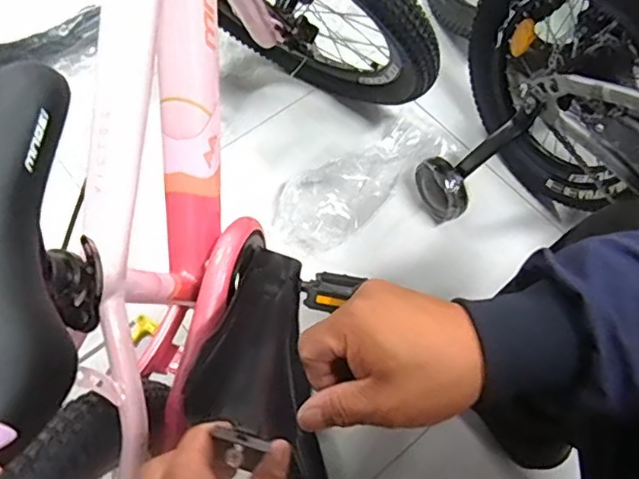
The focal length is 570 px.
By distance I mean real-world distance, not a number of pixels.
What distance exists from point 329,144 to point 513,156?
12.61 inches

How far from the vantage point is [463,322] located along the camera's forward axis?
1.092 ft

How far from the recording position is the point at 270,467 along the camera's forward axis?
0.311 m

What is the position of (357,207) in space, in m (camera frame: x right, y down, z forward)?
(0.063, -0.053, 0.958)

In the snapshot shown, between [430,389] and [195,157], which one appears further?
[195,157]

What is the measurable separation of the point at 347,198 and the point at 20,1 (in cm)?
81.8

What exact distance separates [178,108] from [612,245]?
38.3cm

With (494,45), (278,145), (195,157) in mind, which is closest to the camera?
(195,157)

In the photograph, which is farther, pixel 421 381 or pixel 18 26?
pixel 18 26

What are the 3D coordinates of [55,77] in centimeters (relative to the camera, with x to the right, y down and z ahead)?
(-15.6, -9.5, 33.6)

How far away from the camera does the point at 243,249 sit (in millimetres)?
626

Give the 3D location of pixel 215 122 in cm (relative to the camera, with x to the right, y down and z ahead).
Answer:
(-10.0, -11.2, 54.8)

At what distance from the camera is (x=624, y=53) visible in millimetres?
794

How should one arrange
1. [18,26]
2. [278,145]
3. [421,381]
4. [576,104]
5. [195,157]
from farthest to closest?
[18,26] > [278,145] > [576,104] > [195,157] > [421,381]

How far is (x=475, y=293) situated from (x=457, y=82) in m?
0.411

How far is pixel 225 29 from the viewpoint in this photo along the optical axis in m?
1.043

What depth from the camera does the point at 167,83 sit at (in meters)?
0.520

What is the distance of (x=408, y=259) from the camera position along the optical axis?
951mm

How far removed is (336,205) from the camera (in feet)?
3.165

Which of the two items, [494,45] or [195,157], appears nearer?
[195,157]

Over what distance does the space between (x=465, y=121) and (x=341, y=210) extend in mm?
300

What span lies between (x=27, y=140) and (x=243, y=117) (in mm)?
740

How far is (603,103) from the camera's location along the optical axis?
2.406ft
